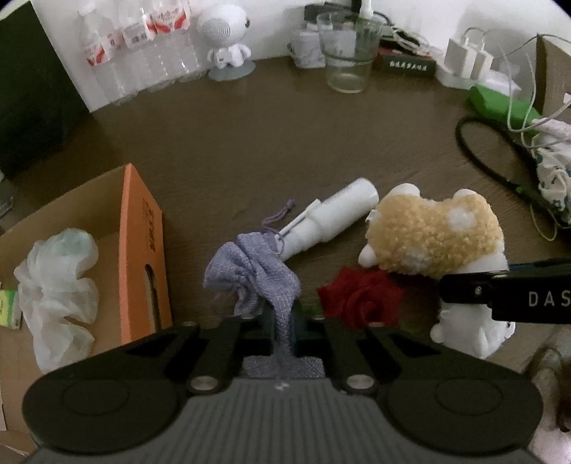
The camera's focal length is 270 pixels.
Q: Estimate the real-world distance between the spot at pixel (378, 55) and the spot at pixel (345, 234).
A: approx. 0.342 metres
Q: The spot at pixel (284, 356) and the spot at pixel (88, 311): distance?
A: approx. 0.181 metres
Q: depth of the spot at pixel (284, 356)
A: approx. 0.127 metres
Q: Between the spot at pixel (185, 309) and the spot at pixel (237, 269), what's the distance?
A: approx. 0.076 metres
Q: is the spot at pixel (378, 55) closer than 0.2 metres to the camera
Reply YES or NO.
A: NO
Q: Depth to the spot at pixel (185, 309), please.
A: approx. 0.201 metres
